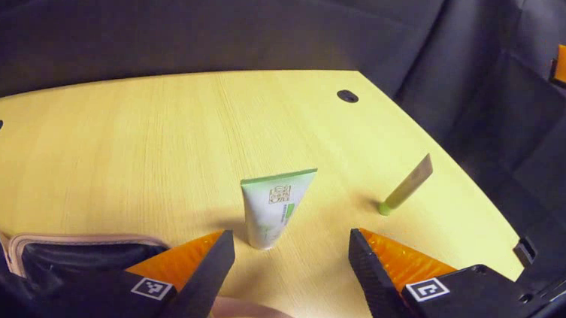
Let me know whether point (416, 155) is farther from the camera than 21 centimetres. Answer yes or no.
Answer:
yes
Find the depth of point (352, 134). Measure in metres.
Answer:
Point (352, 134) sits about 0.443 metres away.
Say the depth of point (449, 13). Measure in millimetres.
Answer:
About 477 millimetres.
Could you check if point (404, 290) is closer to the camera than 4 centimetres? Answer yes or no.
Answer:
no
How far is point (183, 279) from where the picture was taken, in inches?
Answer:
Maybe 3.6 inches.
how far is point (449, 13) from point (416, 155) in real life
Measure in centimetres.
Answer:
It's about 54.4 centimetres.
